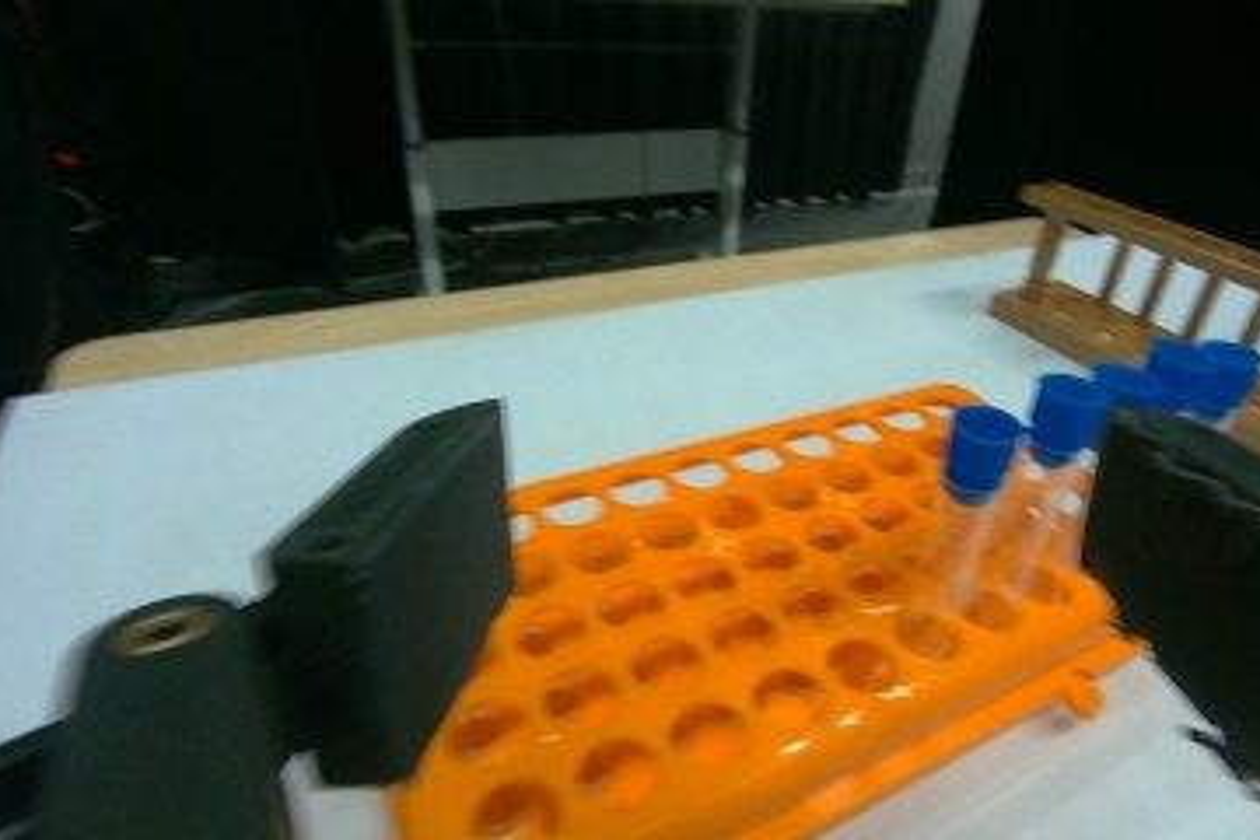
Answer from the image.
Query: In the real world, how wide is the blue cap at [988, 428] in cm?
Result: 1.3
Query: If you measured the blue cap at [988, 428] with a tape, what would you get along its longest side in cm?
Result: 2.4
